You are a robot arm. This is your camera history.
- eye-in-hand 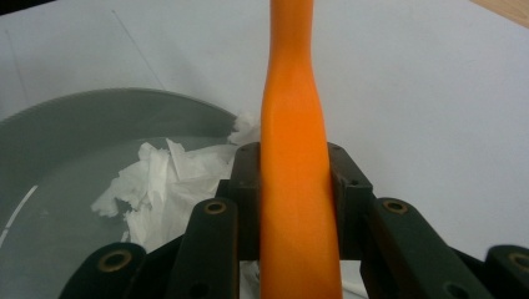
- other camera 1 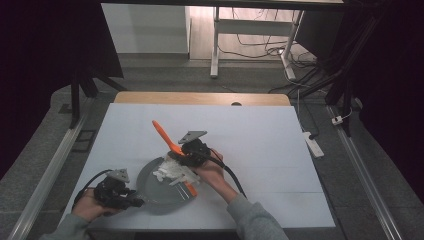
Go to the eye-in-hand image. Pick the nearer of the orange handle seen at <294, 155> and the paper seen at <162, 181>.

The orange handle

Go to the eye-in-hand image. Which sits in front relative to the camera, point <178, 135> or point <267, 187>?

Point <267, 187>

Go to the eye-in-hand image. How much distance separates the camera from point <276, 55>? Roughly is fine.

111 mm

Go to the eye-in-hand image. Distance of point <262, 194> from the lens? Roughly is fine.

83 mm

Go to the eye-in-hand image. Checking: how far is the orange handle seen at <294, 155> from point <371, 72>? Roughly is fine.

160 mm

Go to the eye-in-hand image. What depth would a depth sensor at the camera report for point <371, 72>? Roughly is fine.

215 mm

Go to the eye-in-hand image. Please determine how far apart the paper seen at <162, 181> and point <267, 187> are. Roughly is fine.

99 mm

